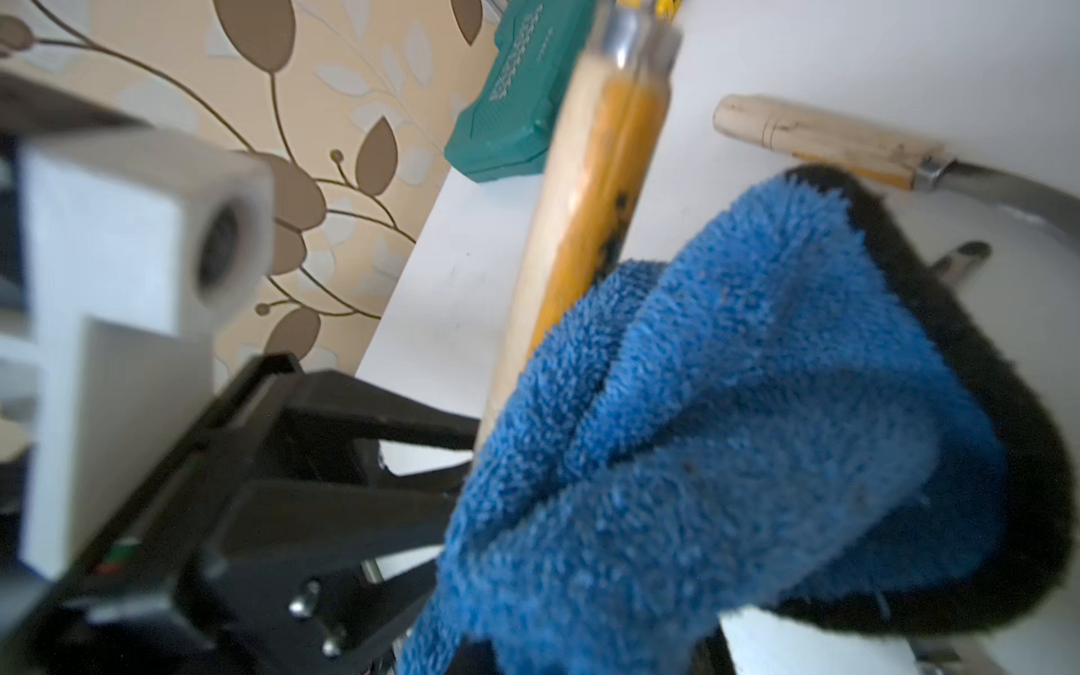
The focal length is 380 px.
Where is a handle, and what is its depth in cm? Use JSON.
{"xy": [883, 156], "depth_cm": 19.7}
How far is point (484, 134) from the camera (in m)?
0.424
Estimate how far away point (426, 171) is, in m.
0.640
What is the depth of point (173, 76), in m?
0.441
